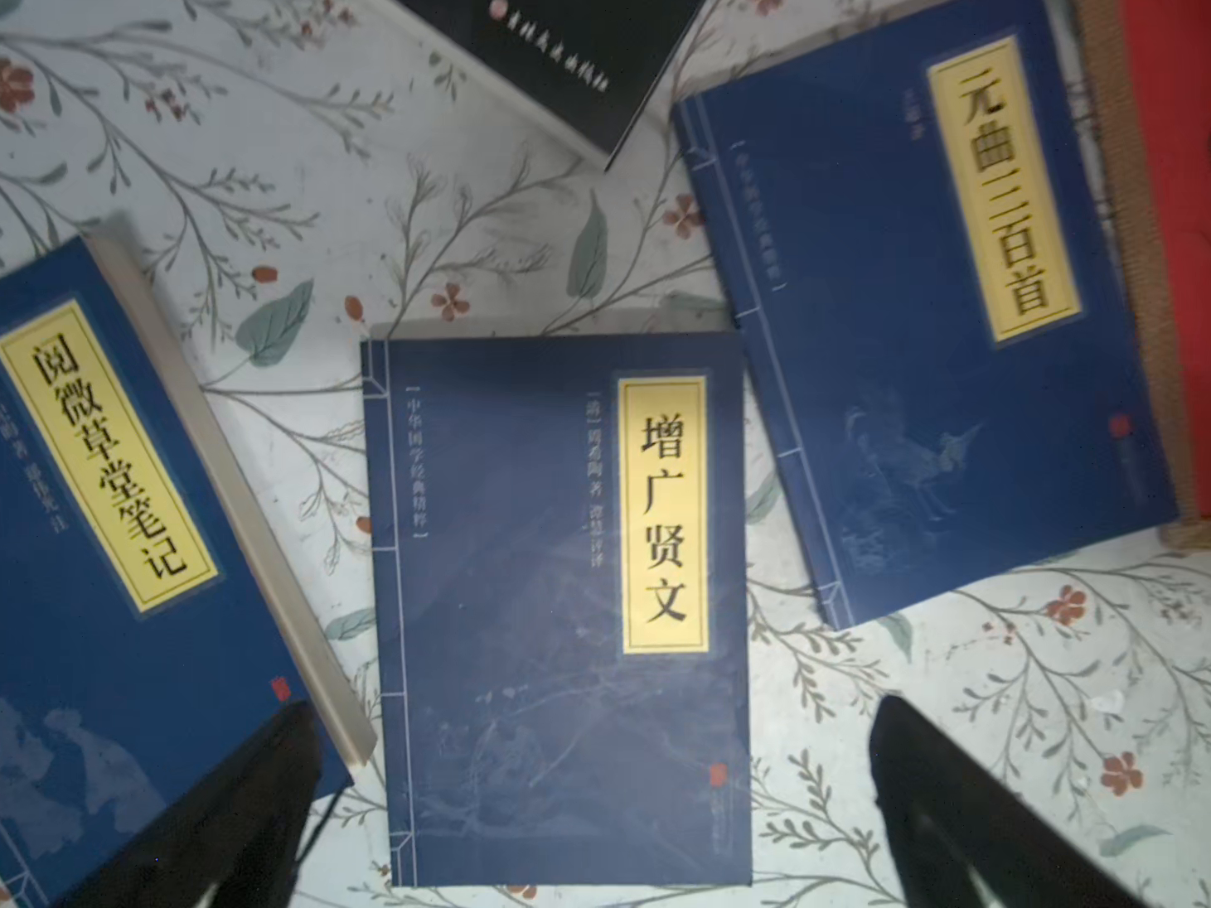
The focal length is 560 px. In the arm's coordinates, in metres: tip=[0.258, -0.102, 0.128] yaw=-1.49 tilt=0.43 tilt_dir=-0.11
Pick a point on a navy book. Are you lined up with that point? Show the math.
Navy book: pixel (41, 550)
Where the gripper would land: (565, 554)
Error right in the image ≈ -0.169 m
Error up in the image ≈ 0.006 m
Image right, in the arm's axes = (cos(yaw), sin(yaw)) = (cos(-1.49), sin(-1.49)) = (0.081, -0.997)
Image up, in the arm's axes = (-sin(yaw), cos(yaw)) = (0.997, 0.081)
Move = error right × image right + error up × image up = -0.169 × (0.081, -0.997) + 0.006 × (0.997, 0.081) = (-0.008, 0.169) m
Target = tip + move = (0.258, -0.102) + (-0.008, 0.169) = (0.250, 0.067) m
Length of the move = √((-0.008)² + 0.169²) = 0.169 m
Lined up (within 0.02 m)? 0.169 ≥ 0.02, so no
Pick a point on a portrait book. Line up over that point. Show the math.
Portrait book: pixel (554, 5)
Where the gripper would land: (565, 554)
Error right in the image ≈ -0.003 m
Error up in the image ≈ 0.165 m
Image right, in the arm's axes = (cos(yaw), sin(yaw)) = (cos(-1.49), sin(-1.49)) = (0.081, -0.997)
Image up, in the arm's axes = (-sin(yaw), cos(yaw)) = (0.997, 0.081)
Move = error right × image right + error up × image up = -0.003 × (0.081, -0.997) + 0.165 × (0.997, 0.081) = (0.164, 0.016) m
Target = tip + move = (0.258, -0.102) + (0.164, 0.016) = (0.422, -0.086) m
Length of the move = √(0.164² + 0.016²) = 0.165 m
Lined up before moving (within 0.02 m)? 0.165 ≥ 0.02, so no
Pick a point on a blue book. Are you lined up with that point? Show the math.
Blue book: pixel (919, 271)
Where the gripper would land: (565, 554)
Error right in the image ≈ 0.123 m
Error up in the image ≈ 0.091 m
Image right, in the arm's axes = (cos(yaw), sin(yaw)) = (cos(-1.49), sin(-1.49)) = (0.081, -0.997)
Image up, in the arm's axes = (-sin(yaw), cos(yaw)) = (0.997, 0.081)
Move = error right × image right + error up × image up = 0.123 × (0.081, -0.997) + 0.091 × (0.997, 0.081) = (0.101, -0.115) m
Target = tip + move = (0.258, -0.102) + (0.101, -0.115) = (0.359, -0.217) m
Length of the move = √(0.101² + (-0.115)²) = 0.153 m
Lined up (within 0.02 m)? 0.153 ≥ 0.02, so no
